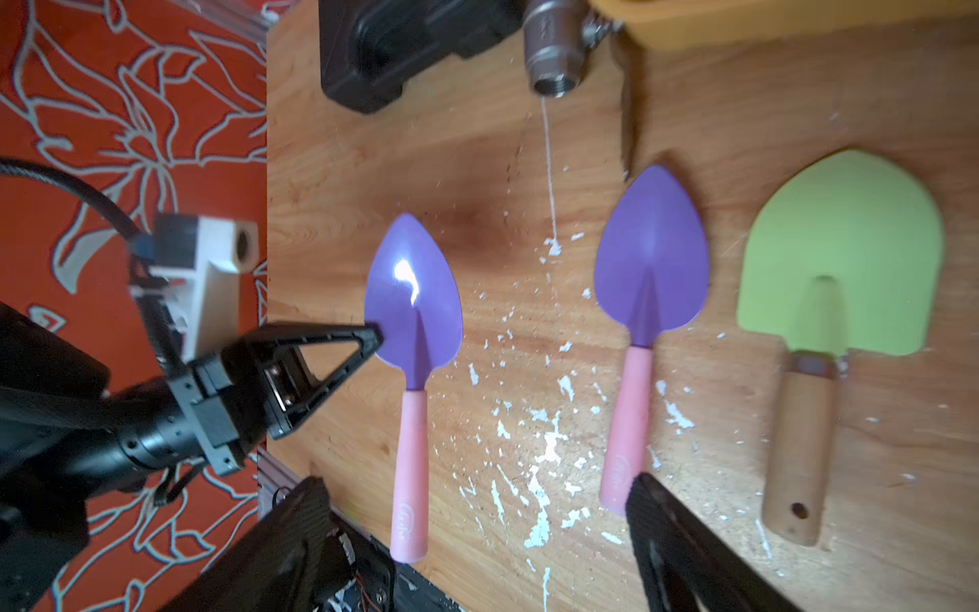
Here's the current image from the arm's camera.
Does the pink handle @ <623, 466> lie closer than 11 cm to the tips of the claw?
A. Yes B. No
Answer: B.
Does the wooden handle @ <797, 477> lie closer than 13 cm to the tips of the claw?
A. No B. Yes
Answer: A.
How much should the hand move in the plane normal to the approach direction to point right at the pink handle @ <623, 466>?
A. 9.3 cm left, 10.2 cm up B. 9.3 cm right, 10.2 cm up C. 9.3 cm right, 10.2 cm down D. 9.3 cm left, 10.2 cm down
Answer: C.
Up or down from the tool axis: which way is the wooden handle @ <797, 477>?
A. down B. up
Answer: A.
